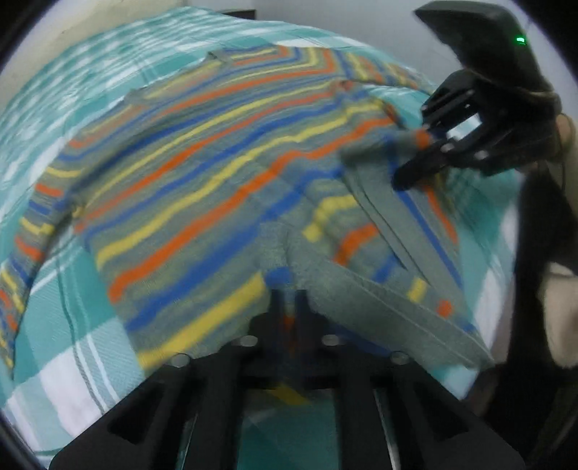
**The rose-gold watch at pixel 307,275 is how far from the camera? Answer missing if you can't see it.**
missing

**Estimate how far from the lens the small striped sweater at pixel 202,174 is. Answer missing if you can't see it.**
152 mm

